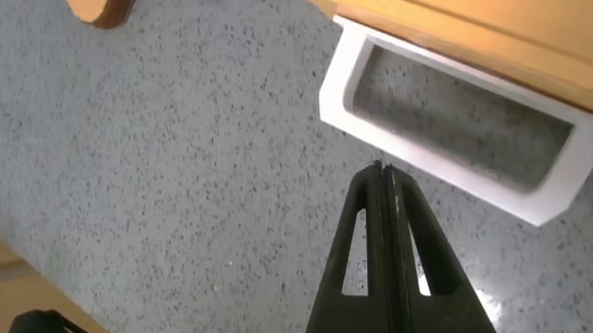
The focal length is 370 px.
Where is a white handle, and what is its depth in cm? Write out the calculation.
Pixel: (536, 204)
Opposite edges: (326, 73), (585, 178)
Apparent size = √((585 - 326)² + (178 - 73)²) = 279 px
Physical size ≈ 14.4 cm
Distance = focal length × physical size / apparent size = 370 × 14.4 / 279 = 19.1 cm
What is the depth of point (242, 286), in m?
0.304
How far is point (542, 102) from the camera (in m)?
0.165
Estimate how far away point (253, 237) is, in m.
0.295
